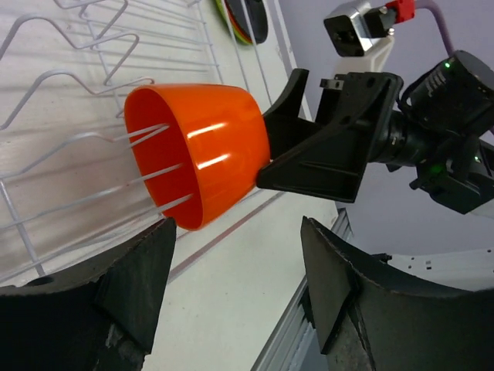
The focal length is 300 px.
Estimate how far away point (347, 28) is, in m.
0.259
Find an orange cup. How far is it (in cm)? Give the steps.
Location: (214, 135)
Edges: (184, 84), (220, 215)
Apparent span = sqrt((220 - 184)^2 + (215 - 84)^2) = 136 px
Actual span: about 9.5 cm
Distance from the camera = focal length * actual span / apparent span = 300 * 9.5 / 136 = 21.0 cm
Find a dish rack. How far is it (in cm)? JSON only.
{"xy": [74, 56], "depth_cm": 27.0}
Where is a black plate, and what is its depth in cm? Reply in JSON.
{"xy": [258, 11], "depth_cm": 55.8}
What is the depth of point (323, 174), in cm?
24.1
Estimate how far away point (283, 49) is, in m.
0.700
